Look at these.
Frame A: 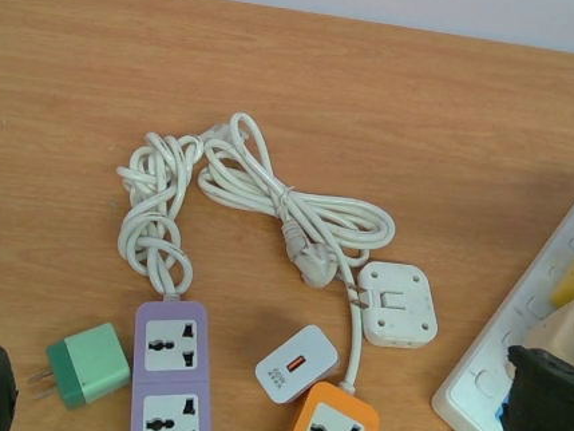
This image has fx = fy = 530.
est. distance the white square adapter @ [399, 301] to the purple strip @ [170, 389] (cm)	19
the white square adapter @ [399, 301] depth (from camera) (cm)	41
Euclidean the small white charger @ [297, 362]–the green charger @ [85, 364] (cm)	14
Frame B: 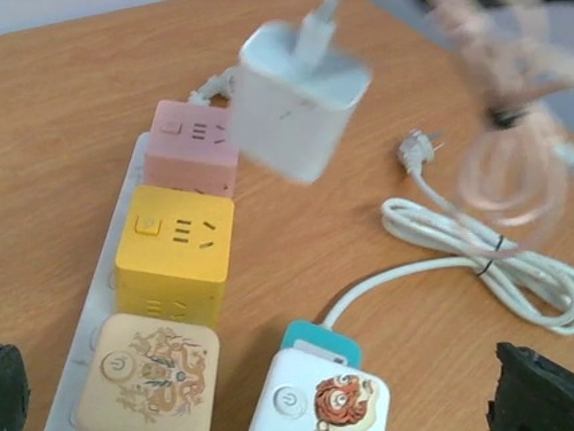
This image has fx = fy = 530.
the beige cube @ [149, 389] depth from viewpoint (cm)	23
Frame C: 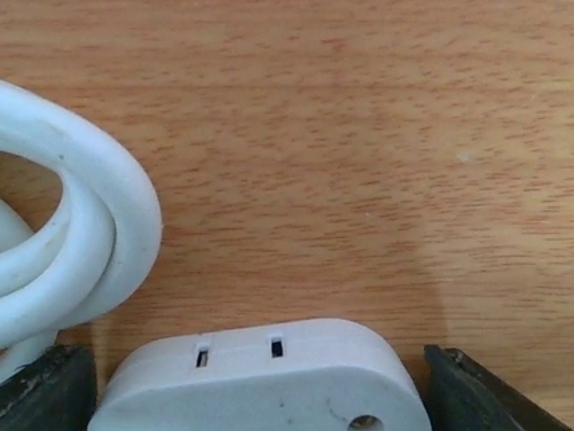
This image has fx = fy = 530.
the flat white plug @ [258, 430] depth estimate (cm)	8
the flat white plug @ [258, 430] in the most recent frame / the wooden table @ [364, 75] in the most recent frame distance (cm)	6
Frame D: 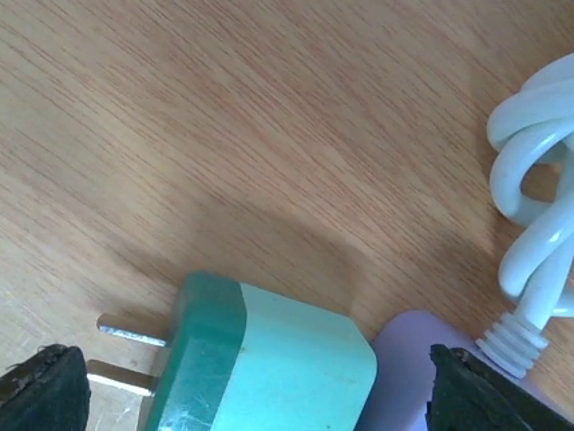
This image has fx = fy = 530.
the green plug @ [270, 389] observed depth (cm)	11
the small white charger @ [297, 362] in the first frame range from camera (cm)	33
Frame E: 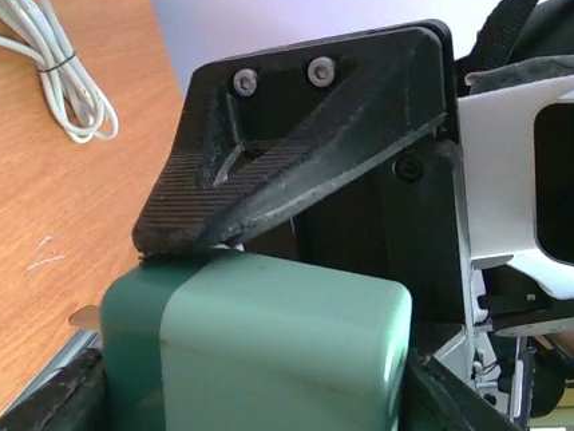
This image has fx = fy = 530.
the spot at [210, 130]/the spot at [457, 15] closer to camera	spot at [210, 130]
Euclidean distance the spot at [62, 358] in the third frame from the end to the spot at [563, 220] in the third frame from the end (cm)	9
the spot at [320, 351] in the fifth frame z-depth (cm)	7
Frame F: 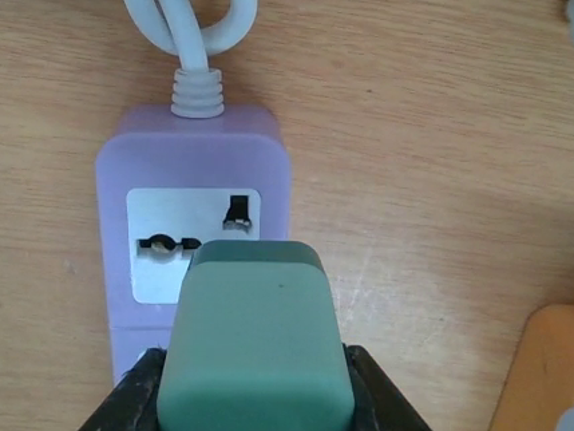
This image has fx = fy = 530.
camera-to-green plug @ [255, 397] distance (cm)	7
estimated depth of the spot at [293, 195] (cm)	17
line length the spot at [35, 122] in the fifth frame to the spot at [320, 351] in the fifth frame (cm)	45
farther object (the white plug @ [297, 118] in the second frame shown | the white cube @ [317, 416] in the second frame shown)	white cube
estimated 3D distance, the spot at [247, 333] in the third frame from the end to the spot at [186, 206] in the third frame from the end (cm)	4
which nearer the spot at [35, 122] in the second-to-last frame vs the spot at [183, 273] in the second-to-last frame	spot at [183, 273] in the second-to-last frame
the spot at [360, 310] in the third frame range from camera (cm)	10
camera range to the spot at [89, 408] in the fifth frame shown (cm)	8
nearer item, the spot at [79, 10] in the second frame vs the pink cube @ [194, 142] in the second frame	pink cube @ [194, 142] in the second frame
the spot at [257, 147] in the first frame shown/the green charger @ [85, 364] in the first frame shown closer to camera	green charger @ [85, 364] in the first frame shown
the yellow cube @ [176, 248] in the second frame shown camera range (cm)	28
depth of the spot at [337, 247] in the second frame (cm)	42
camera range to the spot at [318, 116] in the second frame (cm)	18
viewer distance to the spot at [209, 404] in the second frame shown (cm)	23
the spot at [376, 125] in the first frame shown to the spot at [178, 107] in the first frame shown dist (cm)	20
